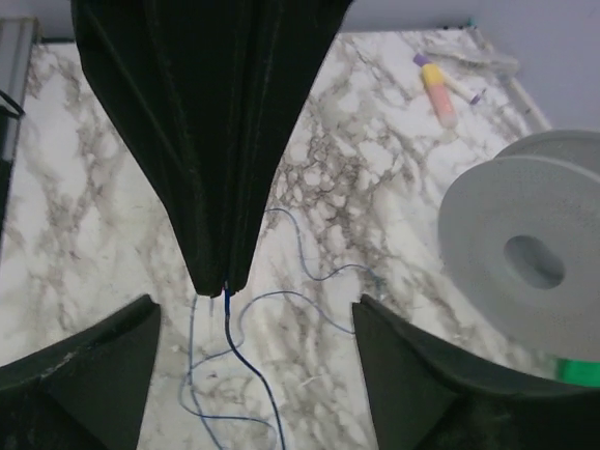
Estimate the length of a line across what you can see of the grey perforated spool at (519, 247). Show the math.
Physical size ~ 19.6 cm
Opposite edges: (519, 142), (519, 340)
Size in pixels = 340 - 142 = 198 px
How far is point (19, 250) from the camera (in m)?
0.434
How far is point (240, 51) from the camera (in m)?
0.077
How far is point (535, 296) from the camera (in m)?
0.369
